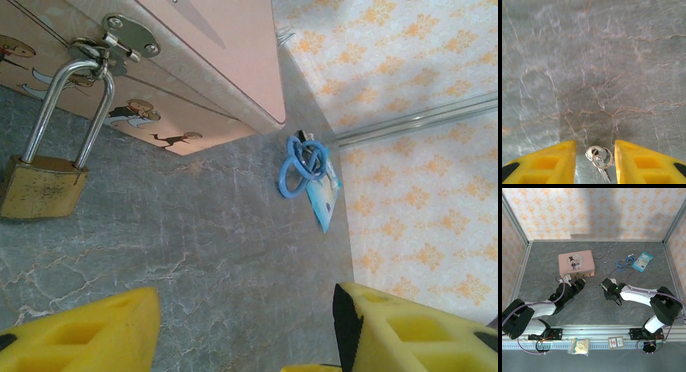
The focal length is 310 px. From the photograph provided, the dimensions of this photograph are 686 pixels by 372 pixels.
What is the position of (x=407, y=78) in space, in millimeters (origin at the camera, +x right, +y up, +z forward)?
(359, 240, 672)

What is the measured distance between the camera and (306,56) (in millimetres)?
618

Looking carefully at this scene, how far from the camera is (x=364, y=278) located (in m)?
0.73

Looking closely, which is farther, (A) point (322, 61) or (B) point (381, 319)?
(A) point (322, 61)

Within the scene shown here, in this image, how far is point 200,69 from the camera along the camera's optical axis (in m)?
0.13

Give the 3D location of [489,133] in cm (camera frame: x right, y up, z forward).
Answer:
(56.5, 12.3, 69.9)

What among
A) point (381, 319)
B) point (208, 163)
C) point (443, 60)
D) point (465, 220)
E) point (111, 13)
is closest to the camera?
point (381, 319)

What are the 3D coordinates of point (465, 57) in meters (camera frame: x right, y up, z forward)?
(0.448, 0.265, 0.616)

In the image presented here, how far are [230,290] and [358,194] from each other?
2.081 ft

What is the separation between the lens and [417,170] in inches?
29.69

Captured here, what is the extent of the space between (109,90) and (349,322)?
12.2cm

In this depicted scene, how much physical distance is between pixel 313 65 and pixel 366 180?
34.4 cm

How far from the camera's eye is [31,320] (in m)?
0.13

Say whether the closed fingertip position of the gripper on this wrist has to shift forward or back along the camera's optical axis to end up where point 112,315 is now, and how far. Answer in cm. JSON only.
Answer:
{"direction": "back", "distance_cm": 2.2}

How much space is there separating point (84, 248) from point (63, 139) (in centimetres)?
5.8

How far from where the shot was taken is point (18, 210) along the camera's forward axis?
12.5 centimetres

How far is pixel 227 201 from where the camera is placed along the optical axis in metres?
0.28

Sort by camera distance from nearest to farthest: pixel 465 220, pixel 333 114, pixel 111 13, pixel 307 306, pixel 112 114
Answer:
1. pixel 111 13
2. pixel 112 114
3. pixel 307 306
4. pixel 465 220
5. pixel 333 114

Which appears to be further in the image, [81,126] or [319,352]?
[319,352]

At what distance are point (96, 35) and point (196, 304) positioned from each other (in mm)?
182

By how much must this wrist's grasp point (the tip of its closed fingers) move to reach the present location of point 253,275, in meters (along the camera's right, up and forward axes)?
(0.007, -0.052, 0.206)

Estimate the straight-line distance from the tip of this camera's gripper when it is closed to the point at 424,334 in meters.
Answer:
0.05

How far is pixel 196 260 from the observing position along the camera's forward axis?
232 millimetres

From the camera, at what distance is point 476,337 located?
6.0 centimetres

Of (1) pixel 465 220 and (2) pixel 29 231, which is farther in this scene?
(1) pixel 465 220

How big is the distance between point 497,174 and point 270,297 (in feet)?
2.12

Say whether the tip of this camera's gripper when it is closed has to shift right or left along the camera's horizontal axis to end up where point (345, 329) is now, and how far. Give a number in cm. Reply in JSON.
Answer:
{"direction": "right", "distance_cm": 2.6}
